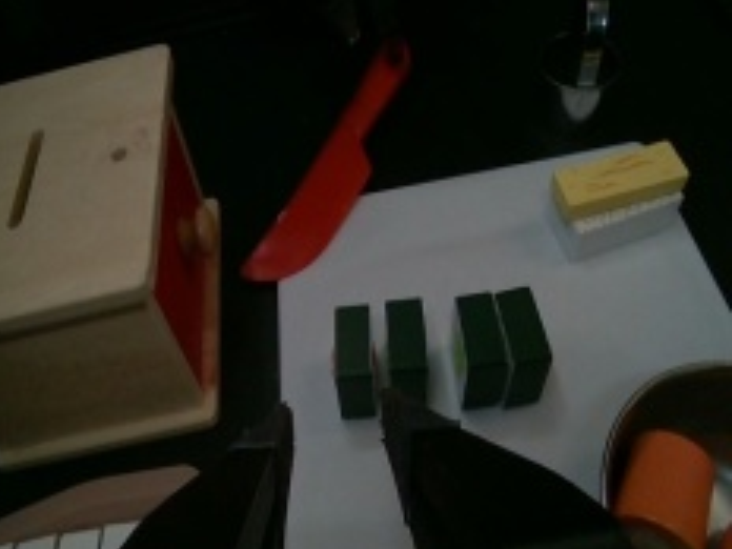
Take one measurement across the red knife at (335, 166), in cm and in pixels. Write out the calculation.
Real size ~ 4.2 cm
Edges: (319, 156), (365, 184)
Size in pixels = sqrt((365 - 319)**2 + (184 - 156)**2) = 54 px
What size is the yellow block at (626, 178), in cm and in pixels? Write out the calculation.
Real size ~ 7.5 cm
Edges: (558, 197), (679, 164)
Size in pixels = sqrt((679 - 558)**2 + (197 - 164)**2) = 125 px
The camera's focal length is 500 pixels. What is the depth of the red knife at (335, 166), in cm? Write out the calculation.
Distance from the camera = focal length * real size / size in pixels = 500 * 4.2 / 54 = 38.9 cm
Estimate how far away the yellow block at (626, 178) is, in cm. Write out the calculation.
Distance from the camera = focal length * real size / size in pixels = 500 * 7.5 / 125 = 30.0 cm
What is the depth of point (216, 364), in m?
0.314
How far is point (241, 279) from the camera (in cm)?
35.0
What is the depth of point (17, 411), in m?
0.286
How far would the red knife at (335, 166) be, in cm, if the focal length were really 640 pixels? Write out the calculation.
Distance from the camera = focal length * real size / size in pixels = 640 * 4.2 / 54 = 49.8 cm
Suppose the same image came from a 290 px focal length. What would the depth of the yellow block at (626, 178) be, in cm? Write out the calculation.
Distance from the camera = focal length * real size / size in pixels = 290 * 7.5 / 125 = 17.4 cm
